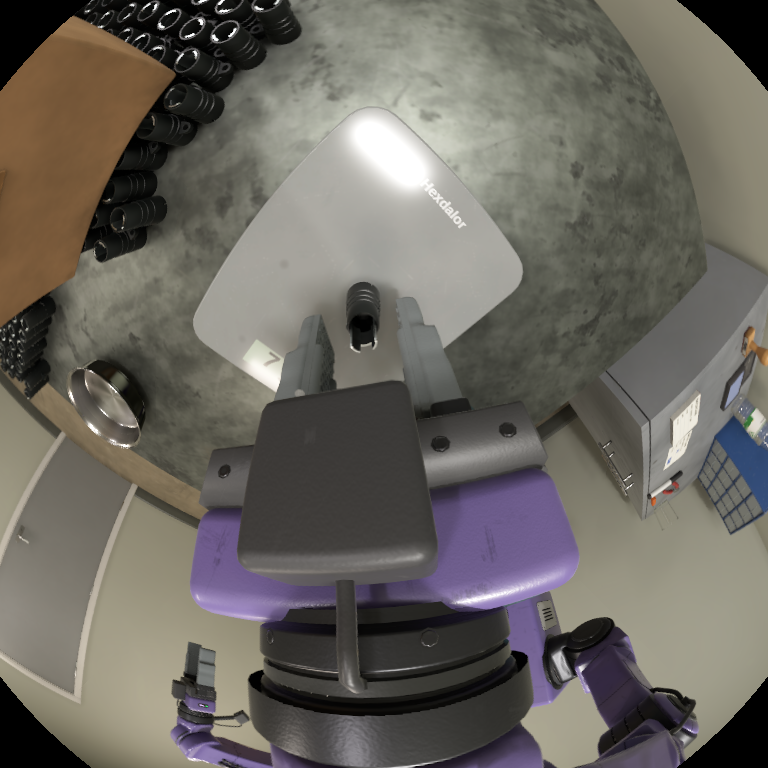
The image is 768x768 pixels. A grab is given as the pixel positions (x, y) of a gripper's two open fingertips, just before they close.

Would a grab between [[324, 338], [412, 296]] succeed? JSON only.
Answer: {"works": true}

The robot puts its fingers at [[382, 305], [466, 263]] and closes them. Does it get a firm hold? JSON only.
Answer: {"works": false, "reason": "finger_hits_object"}

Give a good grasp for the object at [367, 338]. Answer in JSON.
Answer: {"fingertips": [[329, 312], [397, 311]]}

